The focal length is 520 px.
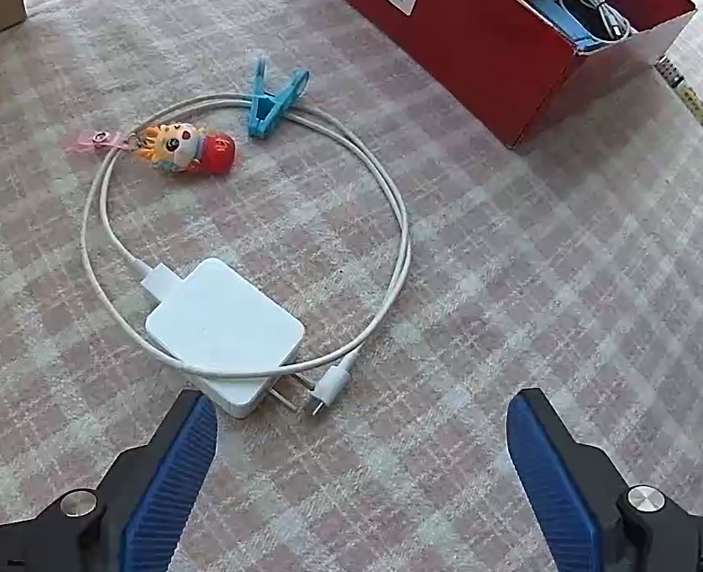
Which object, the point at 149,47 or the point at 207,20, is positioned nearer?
the point at 149,47

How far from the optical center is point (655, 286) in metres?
0.295

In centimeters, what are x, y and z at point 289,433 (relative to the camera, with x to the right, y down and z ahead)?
(-2.6, 6.1, 20.7)

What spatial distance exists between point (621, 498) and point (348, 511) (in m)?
0.148

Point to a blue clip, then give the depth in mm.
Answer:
[275, 99], 270 mm

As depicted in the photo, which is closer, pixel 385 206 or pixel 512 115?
pixel 385 206

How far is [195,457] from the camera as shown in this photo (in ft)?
0.330

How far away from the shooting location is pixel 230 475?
0.194 metres

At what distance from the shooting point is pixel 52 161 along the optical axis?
236 millimetres

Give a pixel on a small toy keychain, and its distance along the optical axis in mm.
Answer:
[181, 147], 238 mm

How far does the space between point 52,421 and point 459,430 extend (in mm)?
178

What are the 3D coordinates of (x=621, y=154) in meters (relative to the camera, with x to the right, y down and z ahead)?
(0.207, -0.099, 0.347)

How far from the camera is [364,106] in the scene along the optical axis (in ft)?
0.991

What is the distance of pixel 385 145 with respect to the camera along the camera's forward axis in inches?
11.45

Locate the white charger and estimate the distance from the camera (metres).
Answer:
(224, 332), 0.196 metres

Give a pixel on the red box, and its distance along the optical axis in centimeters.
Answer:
[472, 34], 28.4 centimeters

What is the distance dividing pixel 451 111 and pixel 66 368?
0.270 meters

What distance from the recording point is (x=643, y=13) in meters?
0.414

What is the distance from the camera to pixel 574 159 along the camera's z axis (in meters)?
0.329

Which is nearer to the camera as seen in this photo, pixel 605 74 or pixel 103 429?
pixel 103 429

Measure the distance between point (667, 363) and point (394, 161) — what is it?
0.207 meters

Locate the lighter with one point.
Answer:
(697, 104)
